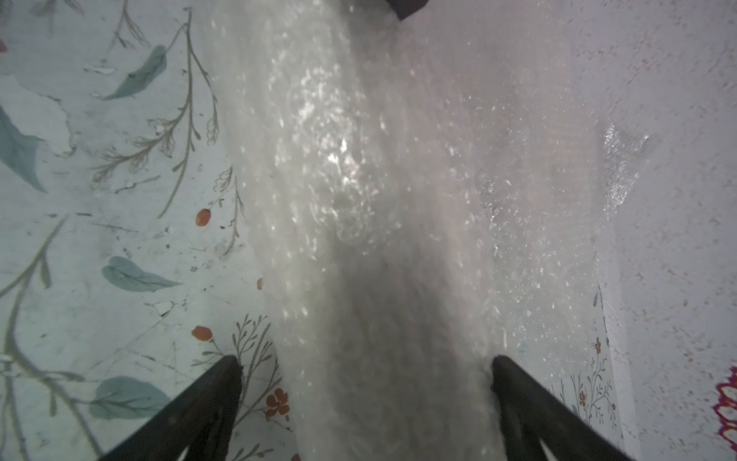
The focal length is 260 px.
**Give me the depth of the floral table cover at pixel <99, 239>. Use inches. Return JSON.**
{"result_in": 4.1}

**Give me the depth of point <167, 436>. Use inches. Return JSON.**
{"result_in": 2.5}

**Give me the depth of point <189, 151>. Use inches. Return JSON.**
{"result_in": 4.9}

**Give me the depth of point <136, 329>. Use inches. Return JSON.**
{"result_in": 4.2}

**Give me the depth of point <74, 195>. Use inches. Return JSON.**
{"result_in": 4.0}

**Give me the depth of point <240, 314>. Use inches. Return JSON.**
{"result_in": 5.0}

